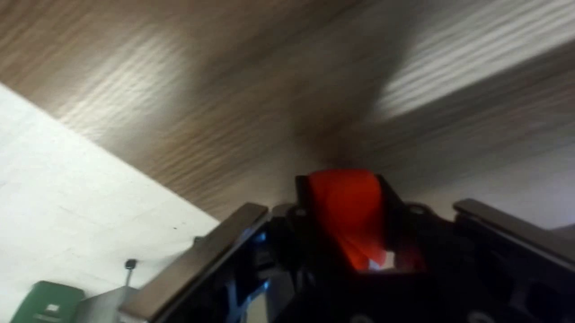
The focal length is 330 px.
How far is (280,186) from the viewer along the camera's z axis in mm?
197

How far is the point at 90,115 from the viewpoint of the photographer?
0.158 m

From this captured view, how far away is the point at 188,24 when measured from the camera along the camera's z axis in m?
0.123

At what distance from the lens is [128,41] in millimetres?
128

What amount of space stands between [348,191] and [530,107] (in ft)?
0.299

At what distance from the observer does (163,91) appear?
14.6 cm

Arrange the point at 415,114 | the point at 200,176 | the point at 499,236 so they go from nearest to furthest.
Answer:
the point at 499,236
the point at 415,114
the point at 200,176

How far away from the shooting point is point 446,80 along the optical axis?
5.46 inches

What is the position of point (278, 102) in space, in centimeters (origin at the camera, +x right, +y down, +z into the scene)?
(-0.4, -2.7, 14.9)

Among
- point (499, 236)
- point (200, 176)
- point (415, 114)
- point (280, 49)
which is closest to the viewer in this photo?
point (499, 236)

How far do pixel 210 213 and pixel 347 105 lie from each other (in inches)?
4.84

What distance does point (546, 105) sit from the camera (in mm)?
147

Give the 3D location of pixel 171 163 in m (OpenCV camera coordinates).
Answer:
(-0.065, 0.001, 0.184)

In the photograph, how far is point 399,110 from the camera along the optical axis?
0.497 ft

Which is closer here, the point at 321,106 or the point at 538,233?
the point at 538,233

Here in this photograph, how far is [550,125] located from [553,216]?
0.307ft

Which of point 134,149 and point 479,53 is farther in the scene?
point 134,149

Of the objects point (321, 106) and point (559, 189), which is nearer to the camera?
point (321, 106)

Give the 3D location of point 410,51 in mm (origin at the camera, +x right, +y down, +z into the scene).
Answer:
(48, -44, 129)

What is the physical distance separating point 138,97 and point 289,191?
98 millimetres

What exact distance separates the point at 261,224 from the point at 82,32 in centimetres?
10.0

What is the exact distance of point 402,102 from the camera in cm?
14.8

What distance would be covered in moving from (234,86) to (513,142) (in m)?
0.140
